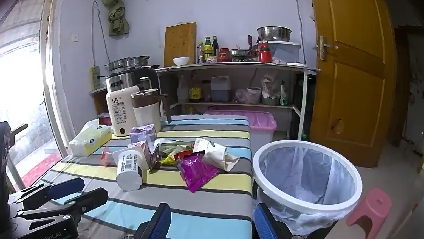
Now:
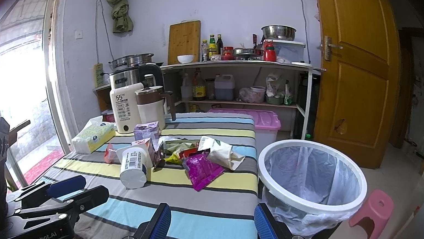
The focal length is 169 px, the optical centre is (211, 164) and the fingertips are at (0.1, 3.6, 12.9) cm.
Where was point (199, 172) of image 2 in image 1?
[194, 174]
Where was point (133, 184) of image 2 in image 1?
[129, 186]
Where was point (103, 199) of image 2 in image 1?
[102, 200]
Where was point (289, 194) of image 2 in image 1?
[284, 194]
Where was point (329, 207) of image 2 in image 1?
[324, 206]
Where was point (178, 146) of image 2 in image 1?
[174, 148]
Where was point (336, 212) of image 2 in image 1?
[331, 211]
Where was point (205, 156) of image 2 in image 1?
[199, 158]
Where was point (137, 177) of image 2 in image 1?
[133, 179]
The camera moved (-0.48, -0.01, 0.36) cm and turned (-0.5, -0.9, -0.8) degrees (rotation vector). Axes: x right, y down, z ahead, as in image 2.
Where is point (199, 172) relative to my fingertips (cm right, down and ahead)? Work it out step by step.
In image 1: (194, 174)
Lens distortion: small
With the camera's turn undone = (194, 174) rotated by (0.5, 0.9, 0.8) degrees = (197, 172)
Parallax in x = 197 - 199 = -2 px, too small to triangulate
Estimated depth ≈ 27.1 cm
Right of the camera = (x - centre x) * depth / focal length = (199 - 211) * 27.1 / 169 = -1.9 cm
Down from the camera = (y - centre y) * depth / focal length = (172 - 164) * 27.1 / 169 = 1.3 cm
From the fingertips = (right, down, depth) - fingertips = (-1.9, 1.3, 27.1) - (0.1, 3.6, 12.9) = (-2.0, -2.3, 14.2) cm
Between the fingers? no
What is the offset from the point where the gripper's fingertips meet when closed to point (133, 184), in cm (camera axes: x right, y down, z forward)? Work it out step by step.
In image 1: (129, 186)
Lens distortion: small
With the camera's turn undone = (129, 186) rotated by (0.5, 0.9, 0.8) degrees = (132, 183)
Parallax in x = 132 - 133 = -1 px, too small to triangulate
Estimated depth ≈ 27.0 cm
Right of the camera ≈ -13.5 cm
Down from the camera ≈ 3.4 cm
From the fingertips = (right, down, depth) - fingertips = (-13.5, 3.4, 27.0) - (0.1, 3.6, 12.9) = (-13.6, -0.2, 14.1) cm
Between the fingers? no
